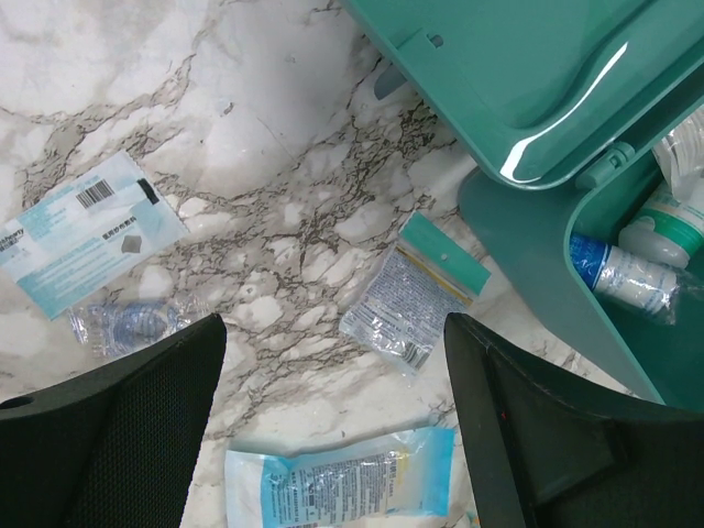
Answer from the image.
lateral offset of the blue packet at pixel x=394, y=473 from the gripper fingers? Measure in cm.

3.6 centimeters right

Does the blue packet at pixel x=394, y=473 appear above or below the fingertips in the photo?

below

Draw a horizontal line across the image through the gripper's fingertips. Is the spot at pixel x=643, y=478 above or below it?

below

